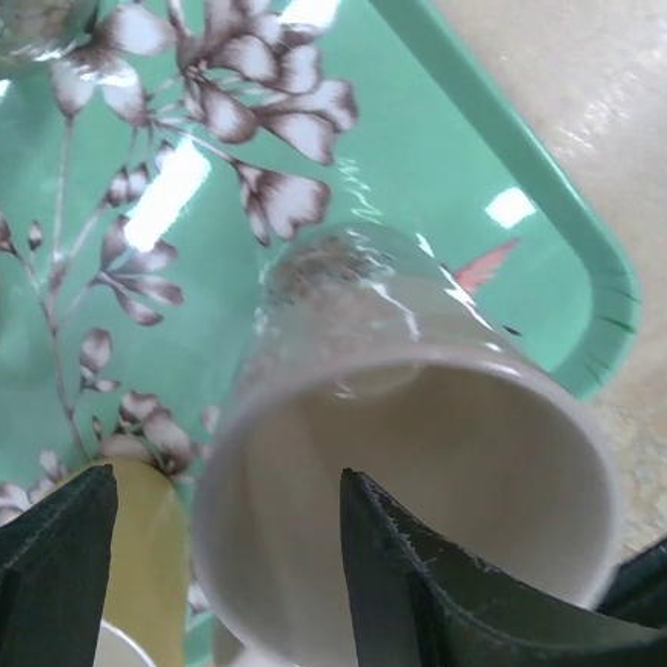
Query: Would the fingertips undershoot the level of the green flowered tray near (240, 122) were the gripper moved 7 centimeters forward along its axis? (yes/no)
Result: Yes
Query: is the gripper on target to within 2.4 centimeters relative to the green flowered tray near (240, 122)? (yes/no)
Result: Yes
